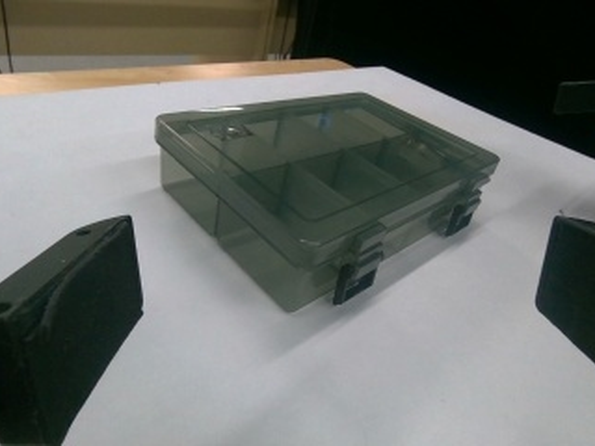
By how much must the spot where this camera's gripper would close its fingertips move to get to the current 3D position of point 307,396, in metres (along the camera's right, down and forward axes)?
(-0.005, 0.068, 0.052)

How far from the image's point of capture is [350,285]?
0.666 feet

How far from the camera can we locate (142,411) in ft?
0.47

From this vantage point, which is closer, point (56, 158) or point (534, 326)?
point (534, 326)

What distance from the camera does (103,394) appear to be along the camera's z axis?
146 millimetres

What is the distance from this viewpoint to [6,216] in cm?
20.7

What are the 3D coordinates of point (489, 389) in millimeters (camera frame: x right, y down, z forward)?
(89, 77, 186)

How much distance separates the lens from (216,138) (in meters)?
0.23

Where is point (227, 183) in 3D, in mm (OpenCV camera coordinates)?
(-34, -20, 197)

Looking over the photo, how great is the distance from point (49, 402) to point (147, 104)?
328mm

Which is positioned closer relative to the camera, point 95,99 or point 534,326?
point 534,326

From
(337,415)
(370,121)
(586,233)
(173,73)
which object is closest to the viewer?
(586,233)

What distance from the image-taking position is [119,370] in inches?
6.11

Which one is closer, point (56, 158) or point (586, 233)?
point (586, 233)

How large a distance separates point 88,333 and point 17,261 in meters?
0.15

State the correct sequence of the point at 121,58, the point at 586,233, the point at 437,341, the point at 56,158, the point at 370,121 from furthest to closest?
the point at 121,58, the point at 370,121, the point at 56,158, the point at 437,341, the point at 586,233

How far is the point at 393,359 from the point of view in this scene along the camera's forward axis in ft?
0.62

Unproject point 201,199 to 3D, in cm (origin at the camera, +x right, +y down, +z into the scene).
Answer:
(-5.3, -1.3, 22.3)

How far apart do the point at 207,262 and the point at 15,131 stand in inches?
6.98

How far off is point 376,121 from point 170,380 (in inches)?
10.06

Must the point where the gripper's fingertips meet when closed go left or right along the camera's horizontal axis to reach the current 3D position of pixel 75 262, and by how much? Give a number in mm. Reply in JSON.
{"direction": "left", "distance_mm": 48}

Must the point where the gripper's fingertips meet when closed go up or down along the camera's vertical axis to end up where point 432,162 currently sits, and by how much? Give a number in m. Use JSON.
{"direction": "up", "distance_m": 0.043}

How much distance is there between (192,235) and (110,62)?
1.56m

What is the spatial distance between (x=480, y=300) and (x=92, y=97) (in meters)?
0.33

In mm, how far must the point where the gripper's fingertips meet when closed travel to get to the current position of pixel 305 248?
60

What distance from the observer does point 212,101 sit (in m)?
0.39

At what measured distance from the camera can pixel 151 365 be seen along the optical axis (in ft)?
0.52
